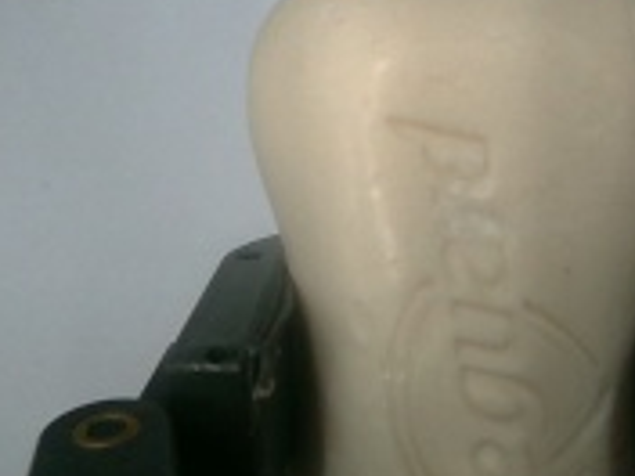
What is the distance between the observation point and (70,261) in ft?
0.818

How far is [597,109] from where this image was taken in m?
0.066

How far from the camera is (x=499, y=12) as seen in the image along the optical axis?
6.7 centimetres

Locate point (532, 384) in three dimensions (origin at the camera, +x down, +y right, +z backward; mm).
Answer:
(13, 20, -70)

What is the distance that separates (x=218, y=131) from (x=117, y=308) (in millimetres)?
63

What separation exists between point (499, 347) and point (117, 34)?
21.3 centimetres

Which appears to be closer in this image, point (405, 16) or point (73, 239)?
point (405, 16)

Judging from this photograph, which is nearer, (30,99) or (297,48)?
(297,48)

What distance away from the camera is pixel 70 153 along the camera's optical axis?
0.252m

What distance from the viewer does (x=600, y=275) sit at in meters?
0.070

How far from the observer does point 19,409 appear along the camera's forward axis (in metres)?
0.247

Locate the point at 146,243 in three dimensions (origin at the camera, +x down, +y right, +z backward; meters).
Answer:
(0.002, -0.052, -0.249)

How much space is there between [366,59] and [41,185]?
0.204 meters

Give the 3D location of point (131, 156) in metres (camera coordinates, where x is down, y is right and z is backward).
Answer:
(-0.025, -0.057, -0.251)

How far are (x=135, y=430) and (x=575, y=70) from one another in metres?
0.048

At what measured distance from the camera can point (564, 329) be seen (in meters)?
0.070

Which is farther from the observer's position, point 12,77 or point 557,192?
point 12,77

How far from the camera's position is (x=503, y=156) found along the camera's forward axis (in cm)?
6.6

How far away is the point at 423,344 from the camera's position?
2.78 inches
